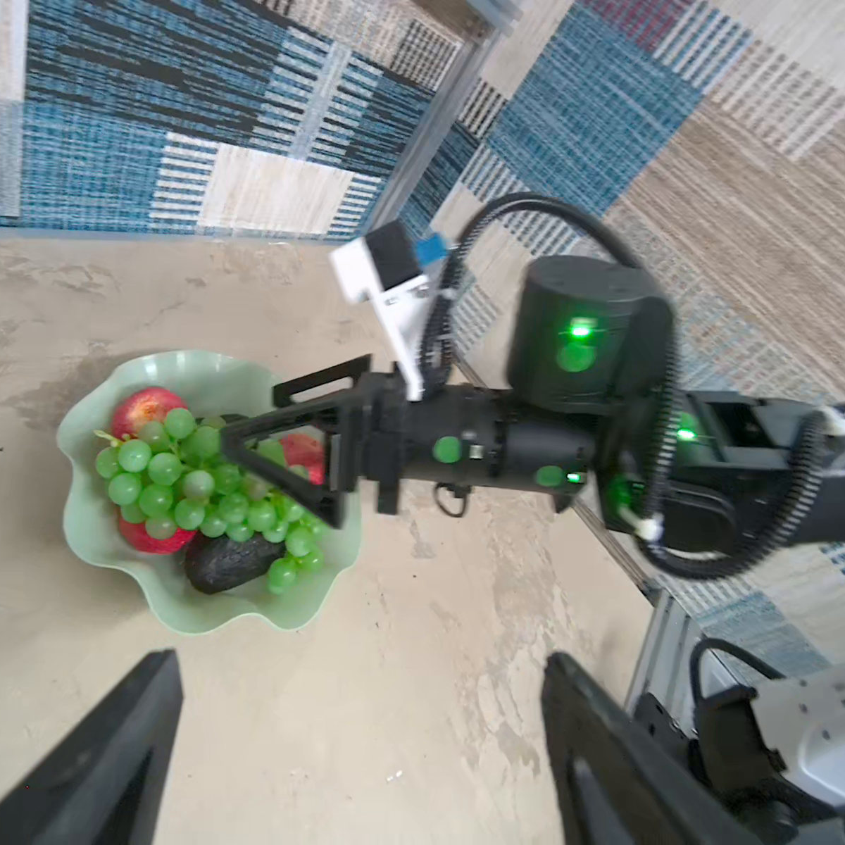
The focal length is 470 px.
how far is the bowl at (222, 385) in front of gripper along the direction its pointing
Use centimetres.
32.7 centimetres forward.
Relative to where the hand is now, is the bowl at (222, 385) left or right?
Hmm, left.
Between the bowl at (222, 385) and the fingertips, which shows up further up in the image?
In the image, the bowl at (222, 385) appears further up.
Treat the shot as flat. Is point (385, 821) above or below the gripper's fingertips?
In the shot, point (385, 821) is below the gripper's fingertips.
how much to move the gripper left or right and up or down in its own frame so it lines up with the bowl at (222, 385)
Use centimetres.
The gripper should go 11.6 centimetres left and 8.5 centimetres down.
